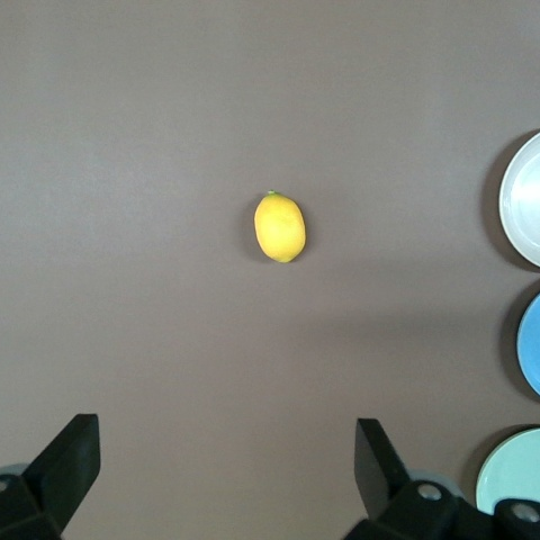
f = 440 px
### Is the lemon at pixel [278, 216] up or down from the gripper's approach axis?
It's up in the gripper's frame.

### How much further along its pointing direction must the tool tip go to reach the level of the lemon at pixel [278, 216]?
Close to 38.5 centimetres.

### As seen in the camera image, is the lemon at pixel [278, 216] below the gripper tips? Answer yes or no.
No.

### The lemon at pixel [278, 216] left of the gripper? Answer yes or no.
no

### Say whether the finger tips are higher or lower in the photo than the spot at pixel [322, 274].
In the photo, the finger tips appear lower than the spot at pixel [322, 274].

